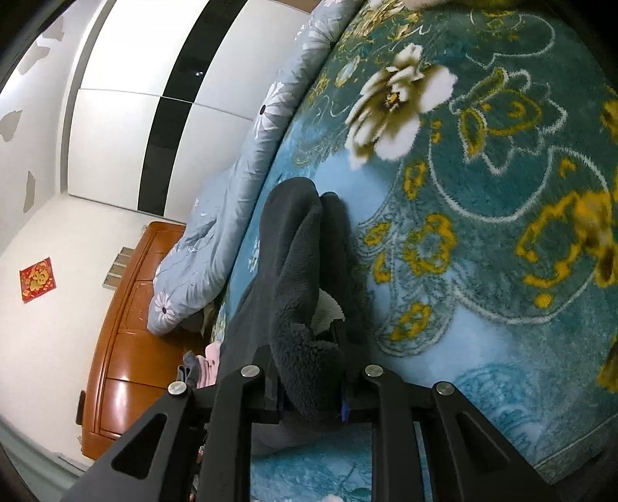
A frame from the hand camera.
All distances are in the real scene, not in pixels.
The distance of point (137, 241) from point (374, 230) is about 202 centimeters.
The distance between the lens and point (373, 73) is 21 centimeters.
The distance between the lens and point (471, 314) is 9 centimeters.
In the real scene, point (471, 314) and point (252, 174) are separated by 65 centimeters, point to point.
